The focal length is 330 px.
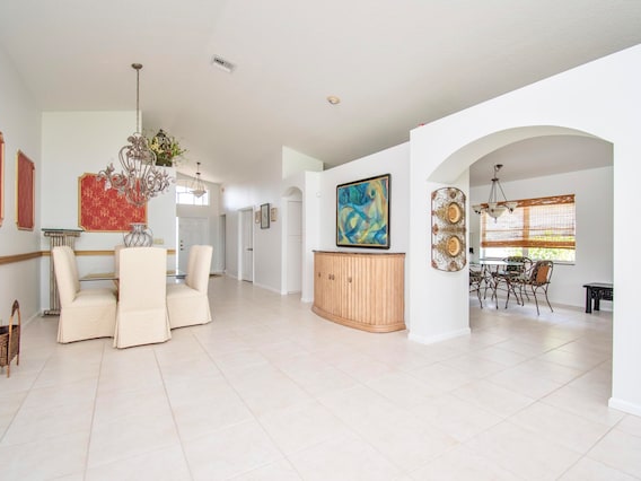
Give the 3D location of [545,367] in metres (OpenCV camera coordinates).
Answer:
(1.97, 1.11, 2.84)

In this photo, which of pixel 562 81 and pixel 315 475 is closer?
pixel 315 475

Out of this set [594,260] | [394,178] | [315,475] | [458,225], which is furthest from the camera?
[594,260]

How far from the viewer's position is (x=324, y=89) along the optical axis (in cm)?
443

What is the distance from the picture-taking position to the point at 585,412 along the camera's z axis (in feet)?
6.80

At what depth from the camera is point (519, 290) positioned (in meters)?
5.90

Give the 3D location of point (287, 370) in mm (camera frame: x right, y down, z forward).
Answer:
(-273, 1090, 2809)

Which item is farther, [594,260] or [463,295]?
[594,260]

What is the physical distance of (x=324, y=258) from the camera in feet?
15.7

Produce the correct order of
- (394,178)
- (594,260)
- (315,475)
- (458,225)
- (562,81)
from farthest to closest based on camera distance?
1. (594,260)
2. (394,178)
3. (458,225)
4. (562,81)
5. (315,475)

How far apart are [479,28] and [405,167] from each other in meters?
1.65

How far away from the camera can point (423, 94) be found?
158 inches

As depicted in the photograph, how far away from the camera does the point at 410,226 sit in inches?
147

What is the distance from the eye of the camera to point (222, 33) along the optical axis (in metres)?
3.79

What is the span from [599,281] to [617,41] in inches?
154

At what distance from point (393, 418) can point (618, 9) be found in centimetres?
342

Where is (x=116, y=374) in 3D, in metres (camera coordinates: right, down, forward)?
(-1.65, 1.09, 2.79)

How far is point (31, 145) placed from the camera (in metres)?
4.52

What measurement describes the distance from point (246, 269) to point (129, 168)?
5.23m

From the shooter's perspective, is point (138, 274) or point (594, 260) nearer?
point (138, 274)

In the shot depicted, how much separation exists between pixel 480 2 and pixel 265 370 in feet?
11.5

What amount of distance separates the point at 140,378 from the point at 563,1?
4.40 meters

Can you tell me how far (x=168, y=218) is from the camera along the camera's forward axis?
19.8 ft
